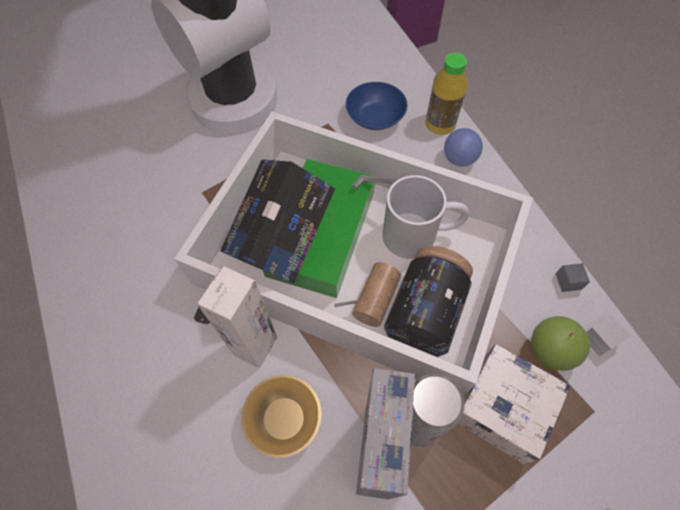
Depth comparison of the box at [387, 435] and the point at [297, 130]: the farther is the point at [297, 130].
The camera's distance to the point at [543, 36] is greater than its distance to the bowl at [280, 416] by 142.8 cm.
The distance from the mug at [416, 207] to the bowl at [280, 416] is 33.0 cm.
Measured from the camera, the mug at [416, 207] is 68.8 cm away.
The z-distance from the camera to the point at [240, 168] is 66.0 cm.
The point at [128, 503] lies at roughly 54.4 cm from the camera.
